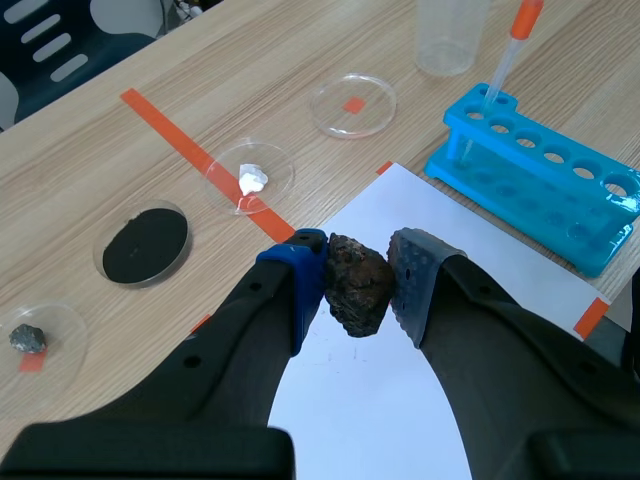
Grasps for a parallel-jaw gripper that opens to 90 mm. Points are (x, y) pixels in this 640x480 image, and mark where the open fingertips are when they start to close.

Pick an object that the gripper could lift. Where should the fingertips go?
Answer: [[21, 367], [53, 320]]

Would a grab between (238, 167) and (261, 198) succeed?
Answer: Yes

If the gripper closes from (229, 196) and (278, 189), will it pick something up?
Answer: No

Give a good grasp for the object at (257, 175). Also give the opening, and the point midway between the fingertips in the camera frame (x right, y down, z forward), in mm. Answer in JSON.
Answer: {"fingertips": [[231, 184], [278, 179]], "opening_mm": 47, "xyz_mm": [-66, -63, 379]}

